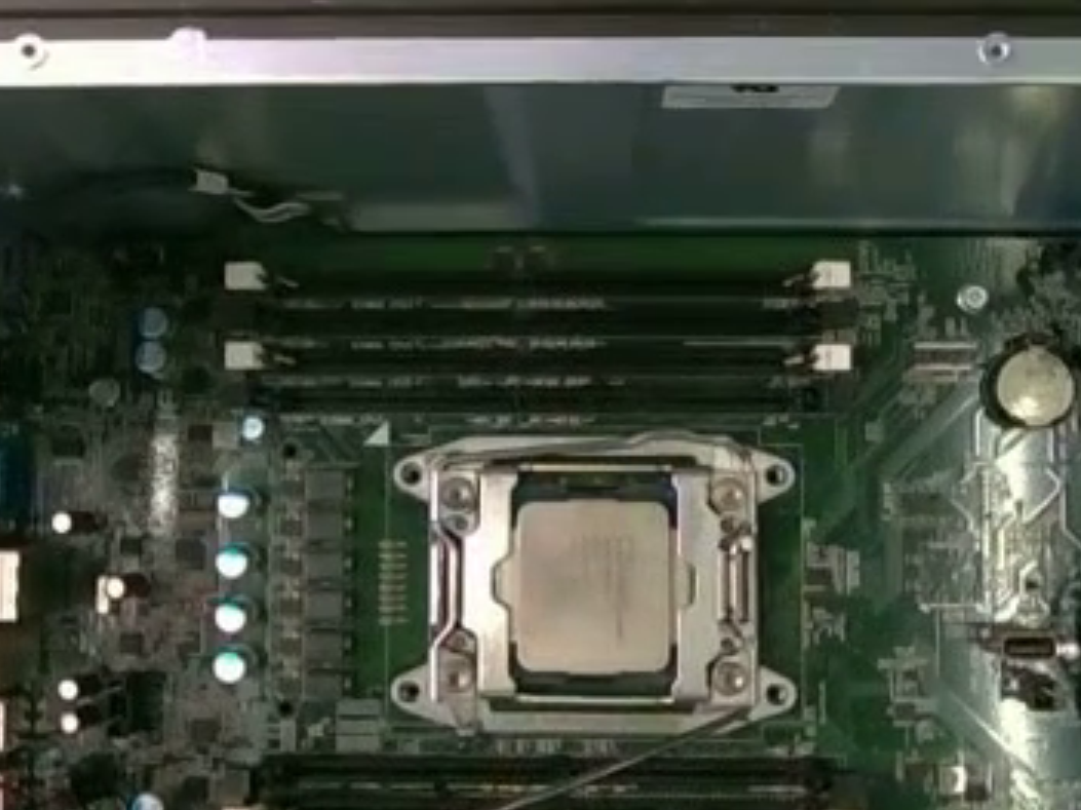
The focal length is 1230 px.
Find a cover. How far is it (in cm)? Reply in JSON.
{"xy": [743, 586], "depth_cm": 30.9}
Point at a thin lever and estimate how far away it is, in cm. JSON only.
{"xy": [599, 777], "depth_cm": 30.9}
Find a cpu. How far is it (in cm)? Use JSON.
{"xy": [592, 586], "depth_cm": 30.7}
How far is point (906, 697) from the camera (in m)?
0.312
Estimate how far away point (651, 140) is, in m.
0.242
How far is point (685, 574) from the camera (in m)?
0.309
